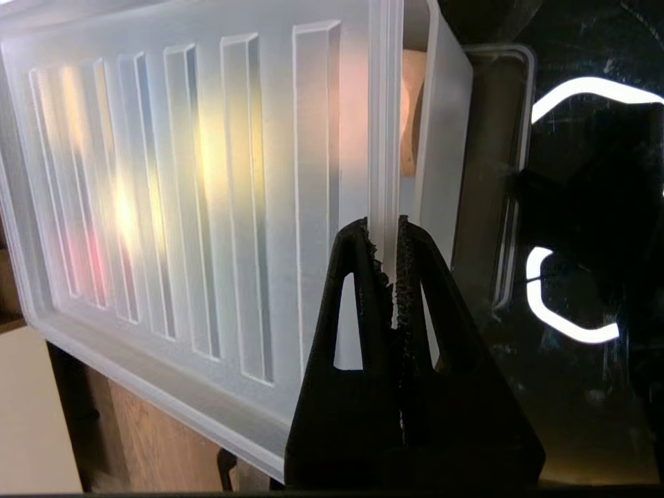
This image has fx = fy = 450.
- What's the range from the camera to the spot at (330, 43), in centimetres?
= 16.1
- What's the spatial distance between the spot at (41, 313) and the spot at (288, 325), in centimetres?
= 20.5
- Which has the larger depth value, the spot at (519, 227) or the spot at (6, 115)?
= spot at (6, 115)
